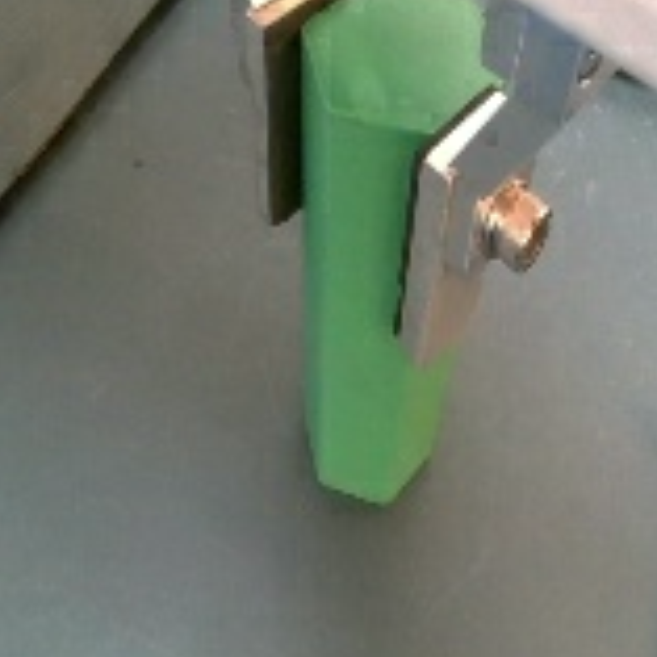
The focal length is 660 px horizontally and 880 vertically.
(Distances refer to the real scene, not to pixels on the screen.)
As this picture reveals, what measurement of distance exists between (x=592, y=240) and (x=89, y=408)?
186mm

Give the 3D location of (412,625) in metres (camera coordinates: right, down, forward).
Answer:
(0.023, 0.061, 0.175)

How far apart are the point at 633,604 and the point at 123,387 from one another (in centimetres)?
16.2

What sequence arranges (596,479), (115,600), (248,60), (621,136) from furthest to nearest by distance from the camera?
(621,136)
(596,479)
(115,600)
(248,60)

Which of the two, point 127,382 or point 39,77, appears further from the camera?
point 39,77

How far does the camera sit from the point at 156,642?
171 mm

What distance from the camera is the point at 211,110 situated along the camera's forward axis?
288mm

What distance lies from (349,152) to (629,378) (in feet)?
0.44

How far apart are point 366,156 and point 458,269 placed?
2.5cm

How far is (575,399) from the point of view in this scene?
8.38 inches

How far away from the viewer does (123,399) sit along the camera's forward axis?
211mm

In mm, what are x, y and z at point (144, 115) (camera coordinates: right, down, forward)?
(-80, -69, 287)

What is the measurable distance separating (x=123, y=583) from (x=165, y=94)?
175mm

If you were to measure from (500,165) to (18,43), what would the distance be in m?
0.23

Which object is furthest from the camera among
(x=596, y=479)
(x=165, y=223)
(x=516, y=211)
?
(x=165, y=223)

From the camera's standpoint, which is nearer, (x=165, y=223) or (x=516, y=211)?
(x=516, y=211)

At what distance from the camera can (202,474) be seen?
197 millimetres

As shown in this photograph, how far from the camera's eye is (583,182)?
0.874ft

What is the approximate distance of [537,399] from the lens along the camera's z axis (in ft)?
0.70

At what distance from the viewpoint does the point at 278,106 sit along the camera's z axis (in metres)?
0.14

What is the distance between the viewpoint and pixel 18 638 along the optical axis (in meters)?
0.17

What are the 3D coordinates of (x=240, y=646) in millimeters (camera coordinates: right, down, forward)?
(-23, 64, 171)

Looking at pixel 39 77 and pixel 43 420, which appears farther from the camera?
pixel 39 77
